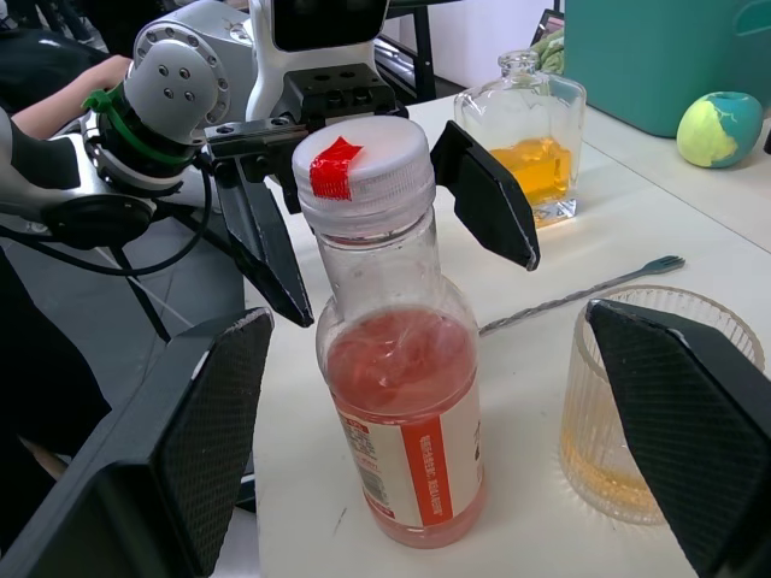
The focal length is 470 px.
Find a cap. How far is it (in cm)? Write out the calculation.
Position in the image: (363, 169)
Opposite edges: (297, 190), (431, 164)
Size in pixels = sqrt((431 - 297)^2 + (190 - 164)^2) = 136 px
Real size ≈ 3.7 cm
Depth = focal length * real size / size in pixels = 470 * 3.7 / 136 = 12.8 cm
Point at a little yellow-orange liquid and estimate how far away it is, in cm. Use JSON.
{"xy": [536, 161], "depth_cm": 38.4}
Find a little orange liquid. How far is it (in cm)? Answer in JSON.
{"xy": [402, 366], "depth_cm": 15.9}
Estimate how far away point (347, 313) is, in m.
0.156
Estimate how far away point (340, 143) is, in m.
0.128
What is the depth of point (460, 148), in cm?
18.5
